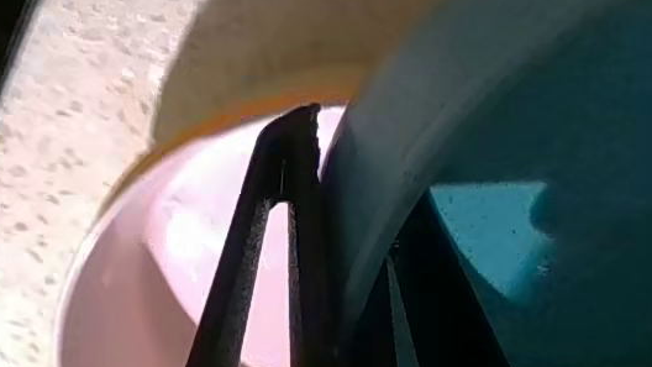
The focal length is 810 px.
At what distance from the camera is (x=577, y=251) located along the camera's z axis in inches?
6.30

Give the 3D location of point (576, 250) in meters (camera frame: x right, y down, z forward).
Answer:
(0.047, 0.013, 0.160)

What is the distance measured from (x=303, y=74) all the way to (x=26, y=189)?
0.284 ft

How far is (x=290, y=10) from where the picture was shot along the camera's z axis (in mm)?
197

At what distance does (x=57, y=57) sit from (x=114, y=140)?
27 mm

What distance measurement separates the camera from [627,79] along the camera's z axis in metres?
0.14

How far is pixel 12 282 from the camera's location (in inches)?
9.29

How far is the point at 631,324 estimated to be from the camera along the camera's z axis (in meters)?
0.17

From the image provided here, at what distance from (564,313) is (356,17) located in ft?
0.27

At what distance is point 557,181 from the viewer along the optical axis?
0.15m

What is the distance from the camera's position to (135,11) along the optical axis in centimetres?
19.7

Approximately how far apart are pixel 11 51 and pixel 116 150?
0.04 meters

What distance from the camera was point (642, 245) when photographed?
15.9 cm

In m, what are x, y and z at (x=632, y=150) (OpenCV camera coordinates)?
(0.054, -0.006, 0.150)

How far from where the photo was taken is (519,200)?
0.504ft

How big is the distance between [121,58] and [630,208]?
124 mm

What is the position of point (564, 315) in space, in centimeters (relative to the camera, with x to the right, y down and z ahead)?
(4.7, 2.6, 16.5)
